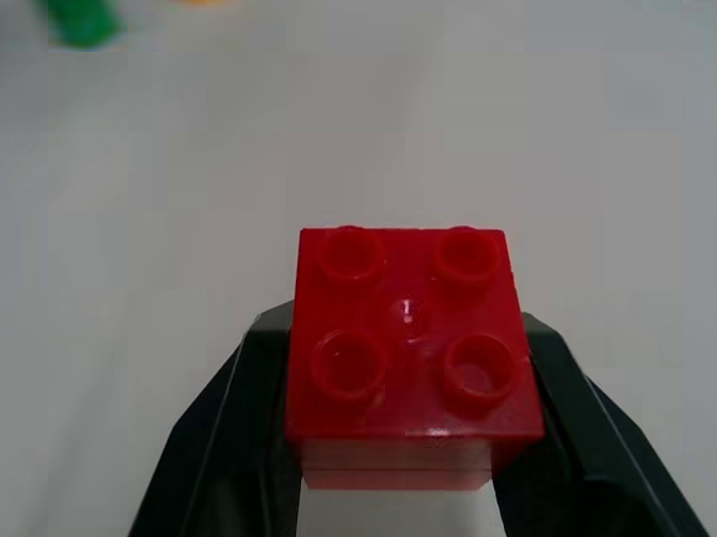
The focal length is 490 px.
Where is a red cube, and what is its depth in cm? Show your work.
Position in the image: (412, 394)
Opposite edges: (290, 357), (529, 359)
Size in pixels = √((529 − 290)² + (359 − 357)²) = 239 px
Actual size ≈ 3.2 cm
Depth = focal length × actual size / size in pixels = 490 × 3.2 / 239 = 6.6 cm
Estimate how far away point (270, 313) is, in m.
0.081
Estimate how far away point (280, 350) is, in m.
0.071
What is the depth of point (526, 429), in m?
0.061
